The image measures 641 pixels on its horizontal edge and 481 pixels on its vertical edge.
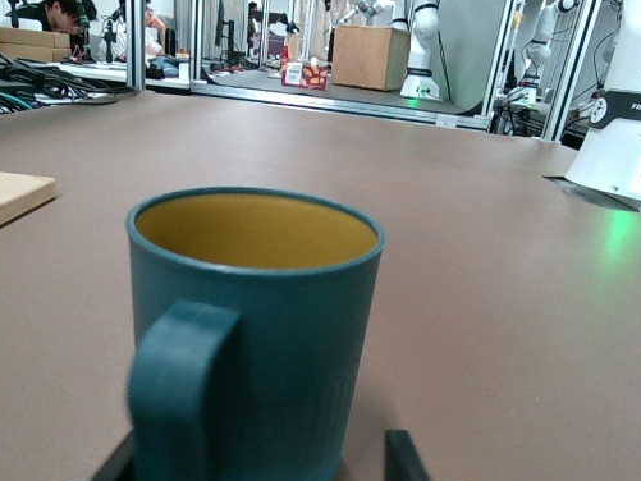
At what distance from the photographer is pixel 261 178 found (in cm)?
60.6

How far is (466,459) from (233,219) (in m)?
0.13

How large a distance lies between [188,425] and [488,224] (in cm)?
48.4

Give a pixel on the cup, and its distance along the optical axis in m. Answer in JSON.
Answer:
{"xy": [274, 331], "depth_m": 0.125}

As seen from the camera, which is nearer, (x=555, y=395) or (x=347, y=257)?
(x=347, y=257)

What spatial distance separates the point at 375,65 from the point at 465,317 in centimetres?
280.2

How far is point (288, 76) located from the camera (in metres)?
2.50

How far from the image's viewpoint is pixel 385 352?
0.882 ft

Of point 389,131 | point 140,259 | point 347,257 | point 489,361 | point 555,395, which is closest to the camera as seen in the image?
point 140,259

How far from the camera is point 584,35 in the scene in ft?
4.36

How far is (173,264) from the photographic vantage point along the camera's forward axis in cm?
12.2

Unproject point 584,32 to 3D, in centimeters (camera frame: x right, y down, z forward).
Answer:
(68.4, -53.9, 132.4)

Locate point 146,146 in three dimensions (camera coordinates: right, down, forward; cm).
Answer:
(-25.2, -13.6, 71.3)

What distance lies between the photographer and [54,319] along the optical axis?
0.848 ft

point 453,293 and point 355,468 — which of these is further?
point 453,293

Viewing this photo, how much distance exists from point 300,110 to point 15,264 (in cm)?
116.1

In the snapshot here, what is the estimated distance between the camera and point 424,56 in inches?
102.11

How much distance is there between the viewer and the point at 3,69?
1.07 meters
